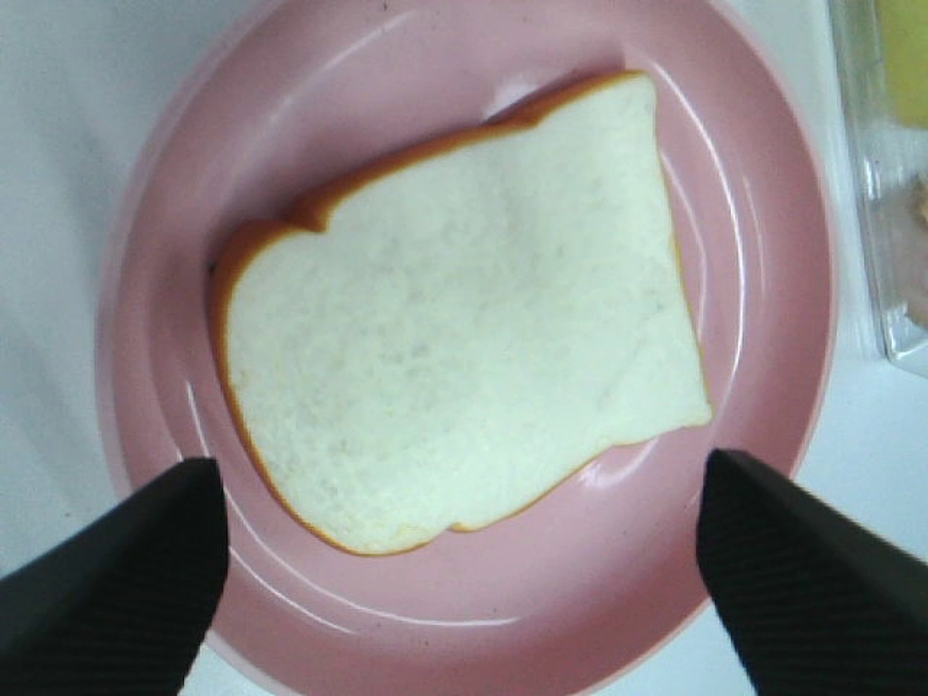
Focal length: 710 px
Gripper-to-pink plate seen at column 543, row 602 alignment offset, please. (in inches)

Roughly 1.1 in right and 3.9 in down.

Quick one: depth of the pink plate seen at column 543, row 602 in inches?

9.3 in, roughly.

